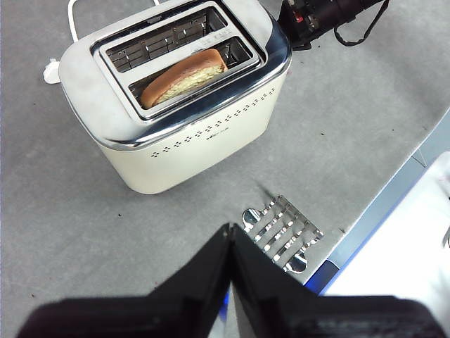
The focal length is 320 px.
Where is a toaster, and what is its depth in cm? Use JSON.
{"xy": [158, 146], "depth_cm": 32.9}
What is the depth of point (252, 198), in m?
0.487
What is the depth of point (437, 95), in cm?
58.2
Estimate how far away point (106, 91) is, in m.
0.324
